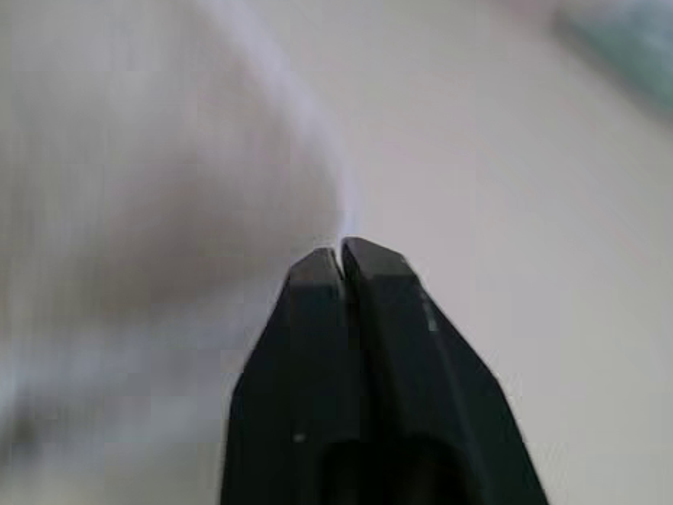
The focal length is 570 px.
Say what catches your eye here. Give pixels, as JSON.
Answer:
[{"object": "towel", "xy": [87, 177]}]

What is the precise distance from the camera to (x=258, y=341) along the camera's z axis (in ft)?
0.239

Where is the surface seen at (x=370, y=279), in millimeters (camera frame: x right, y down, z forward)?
(4, 4, 78)

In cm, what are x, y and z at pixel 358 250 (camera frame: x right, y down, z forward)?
(0.3, 0.0, 9.1)

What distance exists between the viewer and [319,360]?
2.60 inches

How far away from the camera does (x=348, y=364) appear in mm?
66

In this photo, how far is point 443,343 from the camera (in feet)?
0.228

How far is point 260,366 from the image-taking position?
0.224 feet

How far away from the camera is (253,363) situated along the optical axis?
0.227 ft

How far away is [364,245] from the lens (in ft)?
0.306

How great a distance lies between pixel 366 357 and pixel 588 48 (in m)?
0.451

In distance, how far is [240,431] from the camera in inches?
2.42
